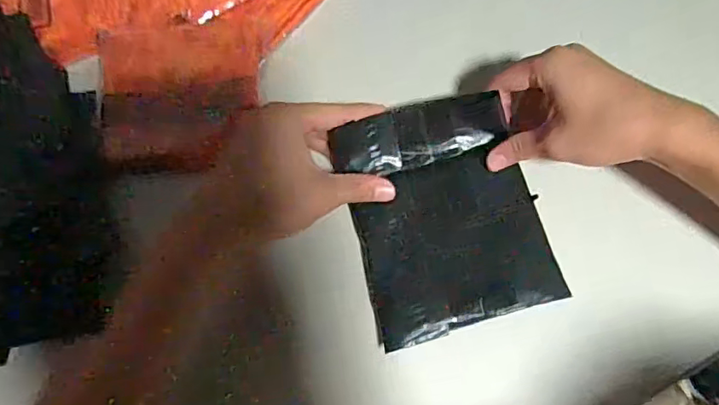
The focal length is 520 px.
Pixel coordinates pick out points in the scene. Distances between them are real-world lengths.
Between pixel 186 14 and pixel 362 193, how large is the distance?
0.232 metres

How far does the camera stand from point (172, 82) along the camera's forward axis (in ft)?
1.521

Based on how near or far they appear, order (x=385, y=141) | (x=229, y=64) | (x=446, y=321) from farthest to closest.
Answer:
(x=229, y=64) → (x=385, y=141) → (x=446, y=321)

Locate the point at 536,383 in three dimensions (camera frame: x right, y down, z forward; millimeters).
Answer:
(121, 122, 338)

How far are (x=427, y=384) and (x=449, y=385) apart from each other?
0.049ft

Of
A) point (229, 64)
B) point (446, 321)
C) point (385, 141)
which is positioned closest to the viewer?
point (446, 321)

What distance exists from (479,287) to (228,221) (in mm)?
194

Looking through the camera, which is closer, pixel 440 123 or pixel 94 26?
pixel 440 123

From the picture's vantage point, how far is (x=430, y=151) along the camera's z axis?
0.414 meters

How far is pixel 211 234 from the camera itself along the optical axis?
41.0cm

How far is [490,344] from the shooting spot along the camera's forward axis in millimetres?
349

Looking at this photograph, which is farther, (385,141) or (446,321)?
(385,141)

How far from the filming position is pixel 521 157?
38.7cm

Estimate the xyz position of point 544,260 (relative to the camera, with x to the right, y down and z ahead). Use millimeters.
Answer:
(136, 42, 366)

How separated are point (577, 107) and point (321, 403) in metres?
0.265

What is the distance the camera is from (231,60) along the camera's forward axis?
1.505ft

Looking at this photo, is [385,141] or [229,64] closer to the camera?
[385,141]

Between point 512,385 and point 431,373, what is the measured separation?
0.056 metres

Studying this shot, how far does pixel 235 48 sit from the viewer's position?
18.15 inches

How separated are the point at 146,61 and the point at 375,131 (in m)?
0.207

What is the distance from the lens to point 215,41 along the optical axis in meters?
0.467

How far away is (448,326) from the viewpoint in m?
0.354

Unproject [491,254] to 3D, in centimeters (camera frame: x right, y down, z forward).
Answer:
(9.9, 3.8, 37.4)
